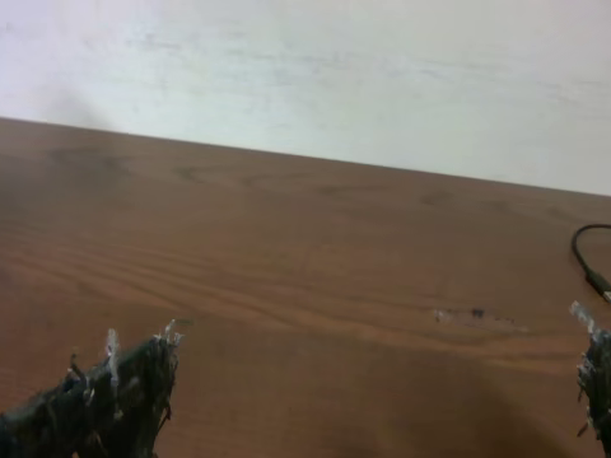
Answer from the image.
Depth-wise, along the approach, the plug at pixel (x=605, y=291) lies in front of the fingers by 26.3 cm.
Taken left-right from the claw, the plug at pixel (x=605, y=291) is located 22.5 cm to the right.
